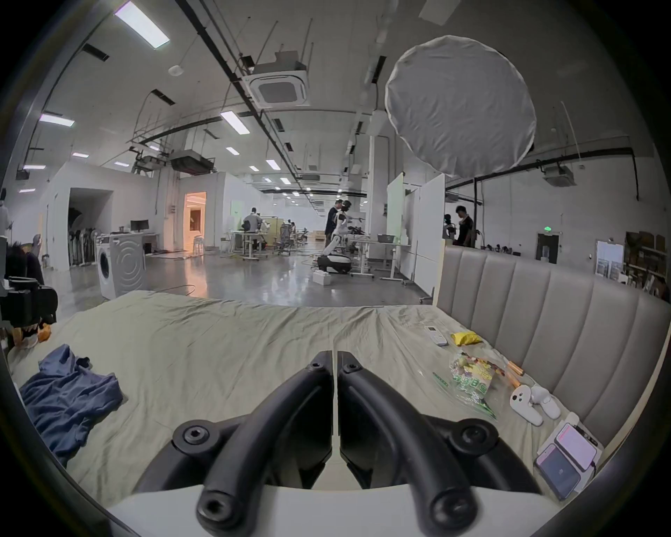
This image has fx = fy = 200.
### I'd like to know the distance between the point at (422, 393) and the point at (349, 318).
1: 92.3 cm
2: 50.5 cm
2: 50.5 cm

### Which is more close to camera, the point at (225, 352) or the point at (349, 318)?
1: the point at (225, 352)
2: the point at (349, 318)
1: the point at (225, 352)

### How much larger is the depth of the point at (237, 243) than that of the point at (422, 393)?
1: 1256.0 cm
2: 585.2 cm
3: 272.6 cm
2: 585.2 cm

### Which is closer to the camera if you compare the point at (372, 221) and the point at (447, 300)?
1: the point at (372, 221)
2: the point at (447, 300)
2: the point at (447, 300)

### What depth would a depth sensor at the camera report for the point at (202, 147)?
1: 150.8 cm
2: 82.0 cm
3: 277.0 cm
4: 509.1 cm
4: 509.1 cm

### Please give distance of the point at (372, 221) from the point at (202, 147).
1: 307.2 cm
2: 642.3 cm
2: 642.3 cm

